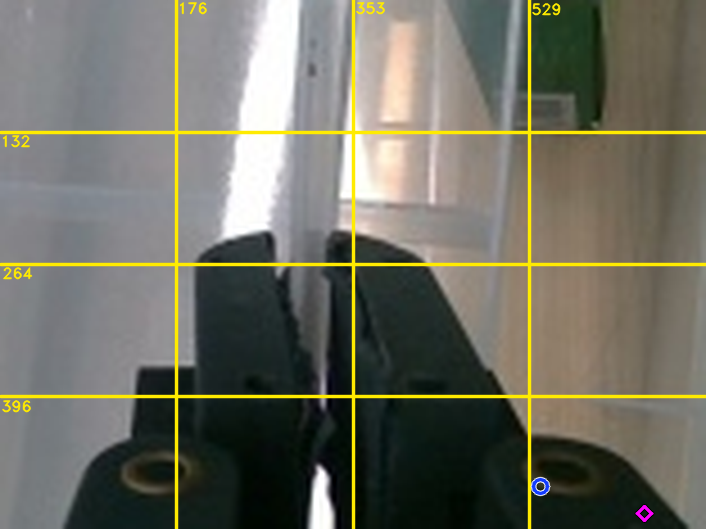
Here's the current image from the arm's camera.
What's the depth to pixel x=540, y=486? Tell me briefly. Pixel x=540, y=486 has a depth from the camera of 7.3 cm.
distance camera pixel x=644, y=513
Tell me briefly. From the viewpoint of this photo, pixel x=644, y=513 is 7.1 cm away.
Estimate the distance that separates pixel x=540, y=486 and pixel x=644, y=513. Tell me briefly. Between pixel x=540, y=486 and pixel x=644, y=513, the distance is 0.7 cm.
